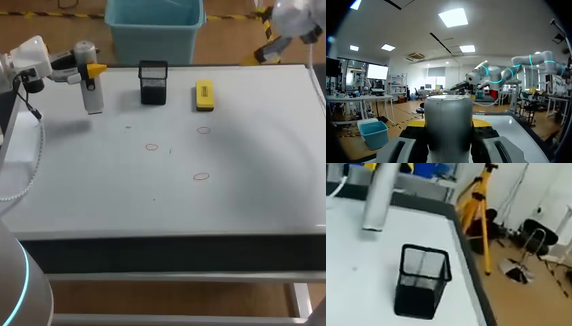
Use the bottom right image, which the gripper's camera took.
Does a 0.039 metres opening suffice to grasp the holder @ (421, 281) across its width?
no
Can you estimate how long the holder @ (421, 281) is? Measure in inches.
The longest side of the holder @ (421, 281) is approximately 4.7 inches.
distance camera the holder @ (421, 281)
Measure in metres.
The camera sees the holder @ (421, 281) at a depth of 0.315 metres.
